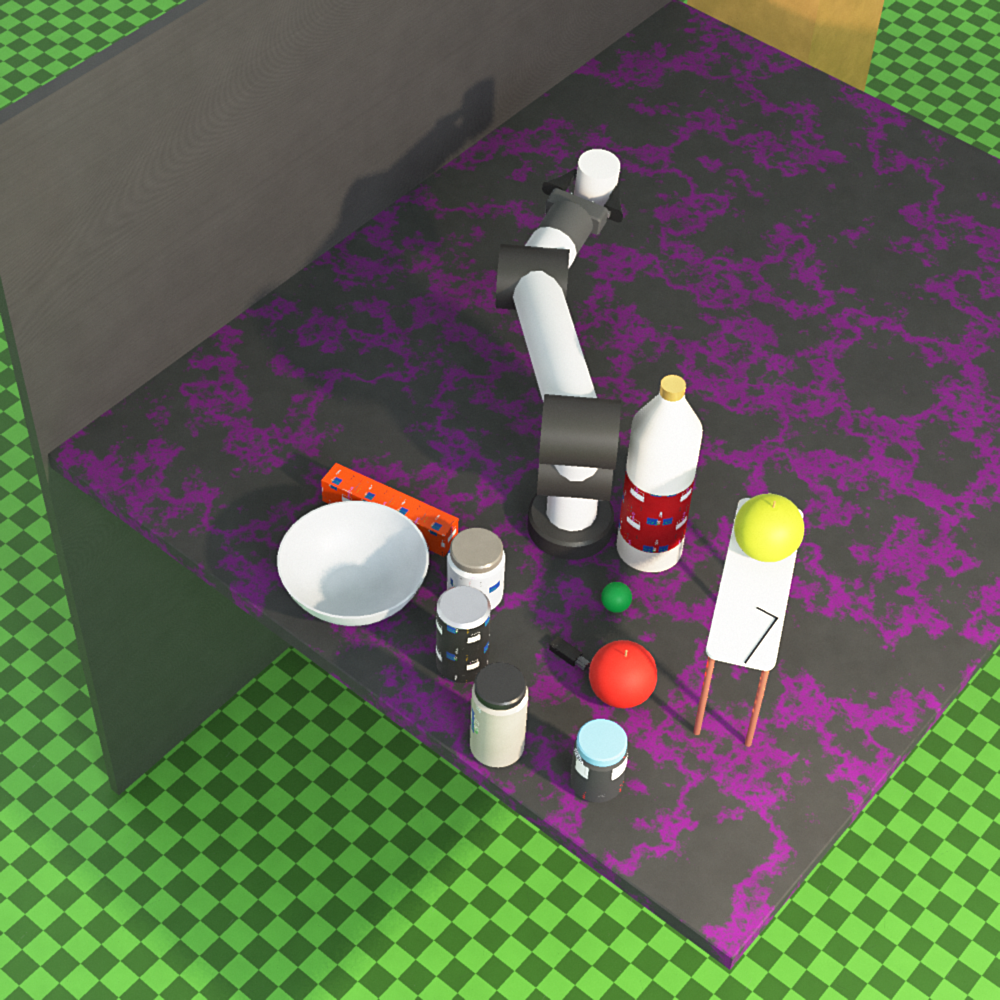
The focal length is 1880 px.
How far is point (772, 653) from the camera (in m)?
2.161
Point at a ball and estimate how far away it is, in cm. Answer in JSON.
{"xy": [616, 597], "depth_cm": 240.9}
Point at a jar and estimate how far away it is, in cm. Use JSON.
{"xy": [477, 563], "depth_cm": 235.8}
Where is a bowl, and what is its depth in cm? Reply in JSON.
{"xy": [353, 562], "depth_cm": 247.1}
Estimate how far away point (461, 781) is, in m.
3.280
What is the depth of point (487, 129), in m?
3.058
